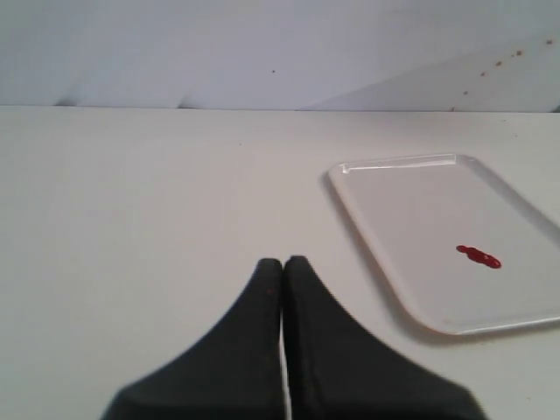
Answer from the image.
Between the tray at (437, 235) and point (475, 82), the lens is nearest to the tray at (437, 235).
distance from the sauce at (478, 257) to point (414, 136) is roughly ten inches
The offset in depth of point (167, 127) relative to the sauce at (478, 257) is eight inches.
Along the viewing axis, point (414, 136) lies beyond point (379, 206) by six inches.
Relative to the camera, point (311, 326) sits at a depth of three inches.
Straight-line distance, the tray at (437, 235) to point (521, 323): four inches.
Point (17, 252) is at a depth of fifteen inches.
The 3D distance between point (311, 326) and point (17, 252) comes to fifteen inches.
